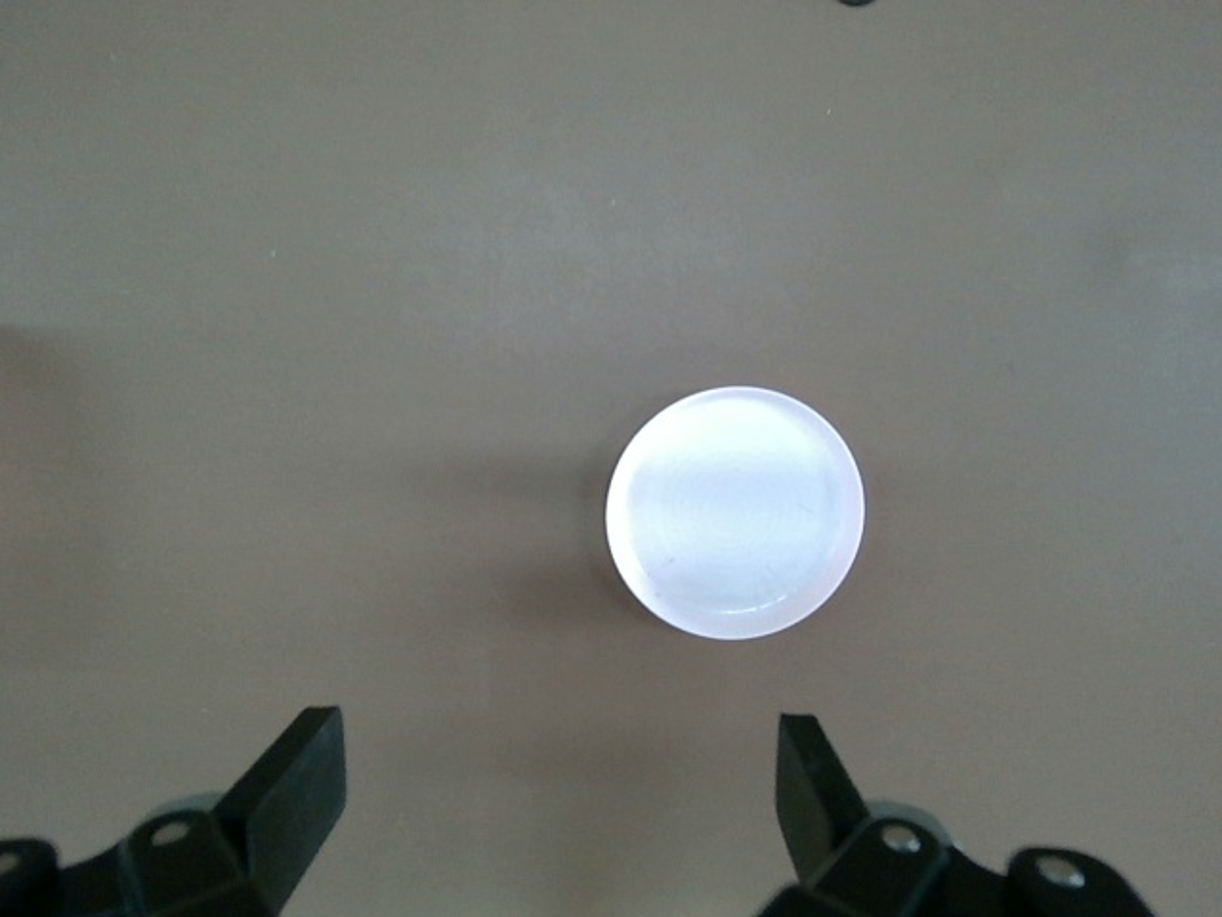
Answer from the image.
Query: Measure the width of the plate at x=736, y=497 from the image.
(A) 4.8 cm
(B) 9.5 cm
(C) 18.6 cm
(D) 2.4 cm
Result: (C) 18.6 cm
